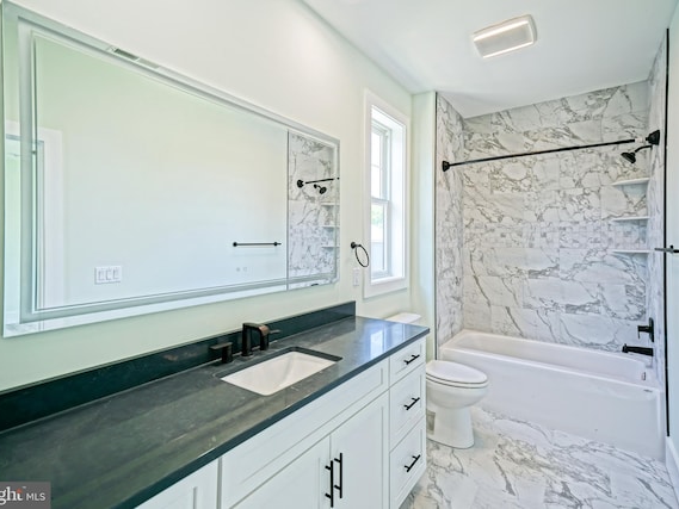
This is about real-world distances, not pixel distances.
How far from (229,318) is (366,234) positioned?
3.85 ft

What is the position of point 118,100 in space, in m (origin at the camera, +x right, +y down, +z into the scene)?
(-0.73, -0.51, 1.13)

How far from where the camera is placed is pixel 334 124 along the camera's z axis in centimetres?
207

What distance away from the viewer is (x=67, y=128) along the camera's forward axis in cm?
101

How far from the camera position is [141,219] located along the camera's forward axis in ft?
3.89

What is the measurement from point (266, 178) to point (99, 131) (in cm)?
72

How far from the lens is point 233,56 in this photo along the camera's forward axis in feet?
4.83

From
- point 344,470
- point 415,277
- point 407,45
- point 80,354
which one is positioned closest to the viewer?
point 80,354

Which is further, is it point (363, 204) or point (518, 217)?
point (518, 217)

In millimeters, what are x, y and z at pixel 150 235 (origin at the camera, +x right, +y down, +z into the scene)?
(-677, -69, 1216)

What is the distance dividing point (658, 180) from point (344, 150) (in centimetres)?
219

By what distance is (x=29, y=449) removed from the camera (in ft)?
2.61

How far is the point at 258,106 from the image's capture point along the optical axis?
5.21 ft

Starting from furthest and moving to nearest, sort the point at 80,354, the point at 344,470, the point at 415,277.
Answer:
the point at 415,277, the point at 344,470, the point at 80,354

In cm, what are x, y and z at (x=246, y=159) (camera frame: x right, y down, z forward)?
(-43, -45, 157)

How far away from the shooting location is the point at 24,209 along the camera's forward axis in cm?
93

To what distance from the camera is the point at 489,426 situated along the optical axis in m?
2.53

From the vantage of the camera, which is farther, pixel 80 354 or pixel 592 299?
pixel 592 299

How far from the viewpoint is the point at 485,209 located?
3.51m

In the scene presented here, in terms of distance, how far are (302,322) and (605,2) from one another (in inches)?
96.2

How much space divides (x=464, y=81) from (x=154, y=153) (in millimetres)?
2521

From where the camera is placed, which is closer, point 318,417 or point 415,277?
point 318,417

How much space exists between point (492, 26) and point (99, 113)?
7.12 feet
